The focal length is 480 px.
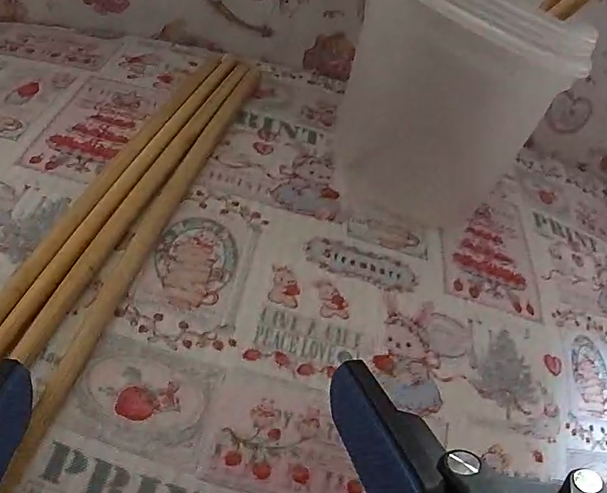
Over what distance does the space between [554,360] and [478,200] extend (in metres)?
0.076

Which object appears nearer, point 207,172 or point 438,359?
point 438,359

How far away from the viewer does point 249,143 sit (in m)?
0.204

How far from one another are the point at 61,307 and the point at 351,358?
0.302 feet

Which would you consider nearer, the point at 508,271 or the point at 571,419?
the point at 571,419

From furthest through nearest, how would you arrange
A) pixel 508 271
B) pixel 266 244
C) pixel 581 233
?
pixel 581 233, pixel 508 271, pixel 266 244

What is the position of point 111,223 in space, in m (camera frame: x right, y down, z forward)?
(-0.064, -0.008, 0.149)

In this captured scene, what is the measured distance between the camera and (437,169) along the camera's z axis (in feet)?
0.588

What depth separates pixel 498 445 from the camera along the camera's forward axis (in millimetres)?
144

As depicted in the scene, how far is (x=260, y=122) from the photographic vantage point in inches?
8.54

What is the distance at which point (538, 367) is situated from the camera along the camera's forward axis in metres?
0.171

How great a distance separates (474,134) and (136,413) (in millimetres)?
145

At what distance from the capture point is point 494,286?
0.629 feet

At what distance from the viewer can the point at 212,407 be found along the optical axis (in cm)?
12.6

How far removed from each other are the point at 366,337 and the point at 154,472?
0.081m

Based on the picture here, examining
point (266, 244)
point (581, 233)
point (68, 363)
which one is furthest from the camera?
point (581, 233)

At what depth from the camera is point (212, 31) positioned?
241 millimetres

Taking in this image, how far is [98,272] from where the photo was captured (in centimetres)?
14.1

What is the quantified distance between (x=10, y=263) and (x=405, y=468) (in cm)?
13.1

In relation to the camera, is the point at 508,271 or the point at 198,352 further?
the point at 508,271

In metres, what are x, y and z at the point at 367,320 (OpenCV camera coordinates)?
(0.022, 0.025, 0.161)

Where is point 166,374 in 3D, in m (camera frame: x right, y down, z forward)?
(-0.038, 0.037, 0.128)

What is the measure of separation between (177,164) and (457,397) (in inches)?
5.35
